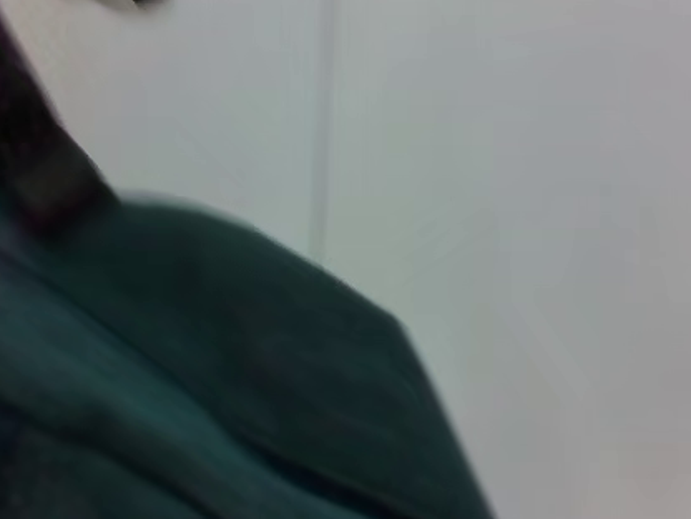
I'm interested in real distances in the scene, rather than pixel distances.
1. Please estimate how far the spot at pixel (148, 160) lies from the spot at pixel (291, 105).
Approx. 18.4 cm
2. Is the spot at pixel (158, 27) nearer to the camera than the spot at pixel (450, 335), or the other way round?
The spot at pixel (450, 335)
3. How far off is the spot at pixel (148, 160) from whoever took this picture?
Approx. 82.0 cm
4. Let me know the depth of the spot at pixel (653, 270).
Approx. 48.6 cm
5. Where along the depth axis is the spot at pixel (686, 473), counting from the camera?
Approx. 47.2 cm
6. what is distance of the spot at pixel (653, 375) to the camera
Approx. 48.5 cm
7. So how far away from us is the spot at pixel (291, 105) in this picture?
Approx. 68.6 cm
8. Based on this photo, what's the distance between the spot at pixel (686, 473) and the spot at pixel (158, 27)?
Approx. 54.3 cm
